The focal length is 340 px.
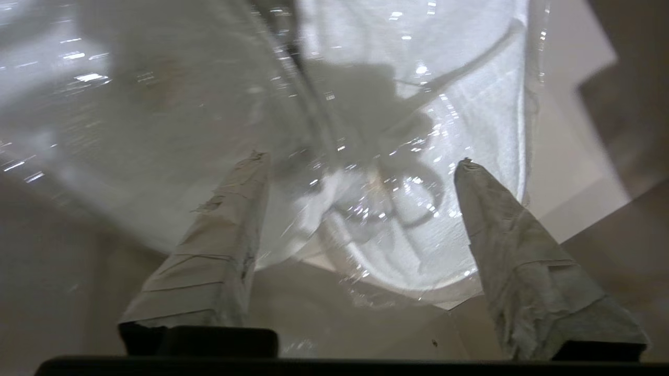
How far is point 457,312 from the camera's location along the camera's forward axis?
35.2 cm

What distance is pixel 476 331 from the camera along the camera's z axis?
333 mm

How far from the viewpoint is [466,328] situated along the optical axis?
341mm
